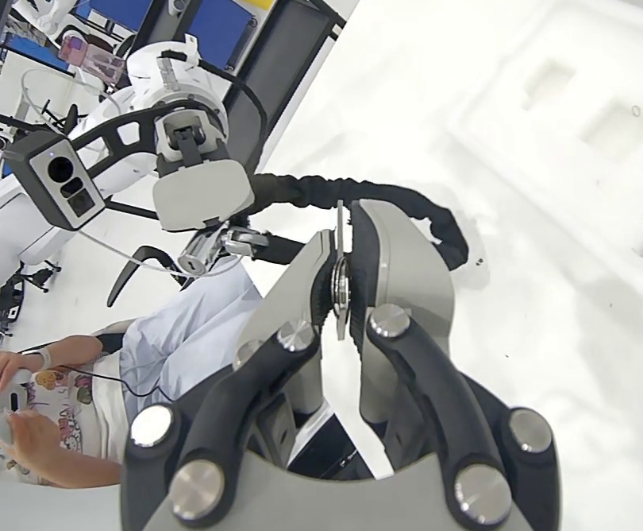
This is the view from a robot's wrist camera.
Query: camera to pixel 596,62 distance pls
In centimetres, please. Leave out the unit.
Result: 32.7
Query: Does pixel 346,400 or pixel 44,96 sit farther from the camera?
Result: pixel 44,96
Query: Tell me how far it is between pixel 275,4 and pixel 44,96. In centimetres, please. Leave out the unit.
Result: 363.3
